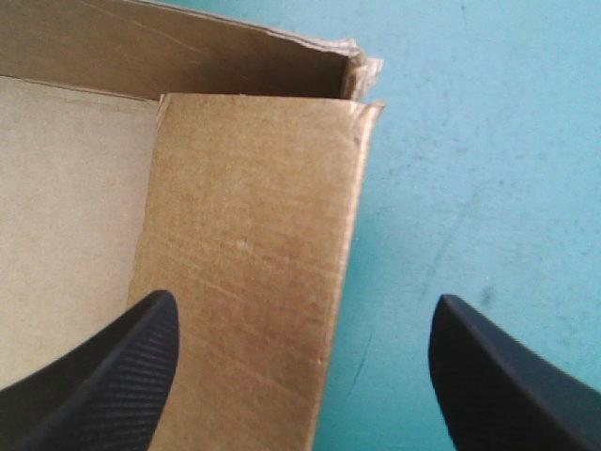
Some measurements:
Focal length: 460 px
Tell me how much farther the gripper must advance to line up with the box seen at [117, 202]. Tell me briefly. Roughly 11.7 cm.
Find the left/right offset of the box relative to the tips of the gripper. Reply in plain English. 9.3 cm to the left to line up with the box.
